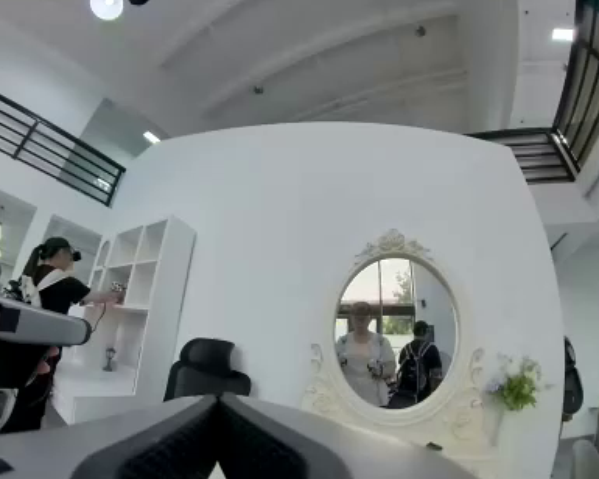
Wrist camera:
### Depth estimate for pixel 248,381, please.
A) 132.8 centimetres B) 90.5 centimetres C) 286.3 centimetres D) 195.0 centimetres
B)

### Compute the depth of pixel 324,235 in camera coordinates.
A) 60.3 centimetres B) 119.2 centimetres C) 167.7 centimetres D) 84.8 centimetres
B)

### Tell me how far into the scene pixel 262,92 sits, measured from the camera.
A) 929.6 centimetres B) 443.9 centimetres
B)

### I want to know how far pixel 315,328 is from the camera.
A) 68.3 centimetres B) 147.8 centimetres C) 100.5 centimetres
C)

